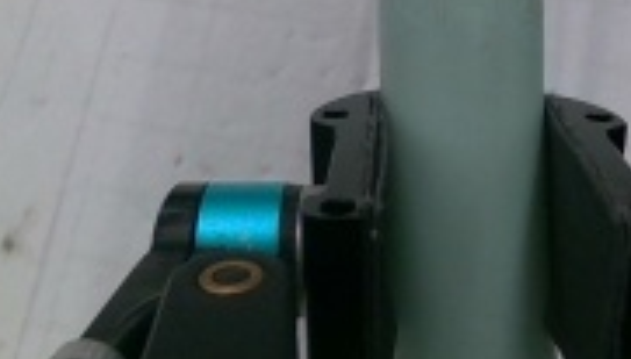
What's the depth of point (353, 130) in this frame? Round it. Reply in plain English.
Answer:
That's 4 inches.
Roughly how far is point (270, 137) from the pale green handle at (461, 228) in the actual scene? Round it. Reply in plain English.
Answer:
I get 5 inches.
Point (315, 259) or point (270, 137): which one is farther away from the camera? Reply in plain English.
Answer:
My answer is point (270, 137).
Depth reading at the pale green handle at (461, 228)? Round it. Reply in plain English.
Answer:
Looks like 4 inches.
distance from camera to point (444, 238)? Round it. Reply in plain English.
Answer:
It's about 4 inches away.
From where this photo was taken, how far away is point (231, 273)? Round it. Reply in plain English.
Answer:
3 inches from the camera.
Guess how far point (479, 210) is from the lens. Round it. Reply in plain English.
Answer:
The depth is 4 inches.
